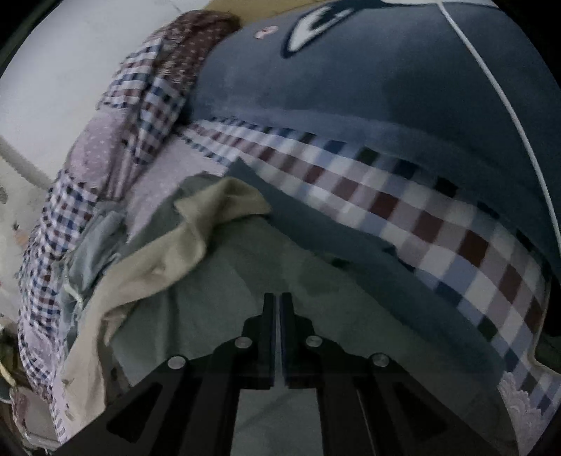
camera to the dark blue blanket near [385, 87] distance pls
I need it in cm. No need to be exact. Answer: It's about 12 centimeters away.
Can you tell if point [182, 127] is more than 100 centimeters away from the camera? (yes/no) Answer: No
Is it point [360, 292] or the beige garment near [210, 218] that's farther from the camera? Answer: That would be the beige garment near [210, 218].
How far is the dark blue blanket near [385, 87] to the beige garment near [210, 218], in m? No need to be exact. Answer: About 0.18 meters apart.
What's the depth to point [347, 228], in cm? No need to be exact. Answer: Estimated at 17 centimeters.
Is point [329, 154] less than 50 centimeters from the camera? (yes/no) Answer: Yes
